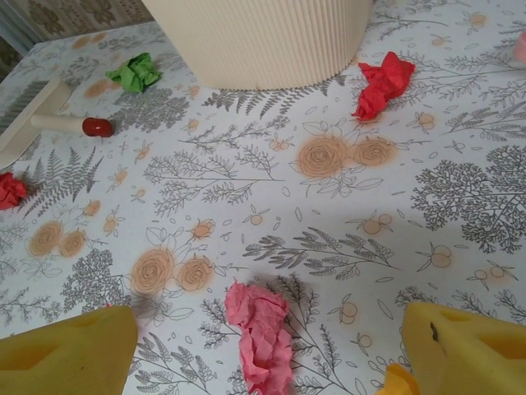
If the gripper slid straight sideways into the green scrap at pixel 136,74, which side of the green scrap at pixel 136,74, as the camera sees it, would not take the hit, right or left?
left
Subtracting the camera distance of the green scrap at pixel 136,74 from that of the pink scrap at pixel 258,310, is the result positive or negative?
negative
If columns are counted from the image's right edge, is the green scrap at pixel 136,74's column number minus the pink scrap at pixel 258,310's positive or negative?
positive
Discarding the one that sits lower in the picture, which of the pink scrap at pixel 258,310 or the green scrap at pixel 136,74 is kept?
the green scrap
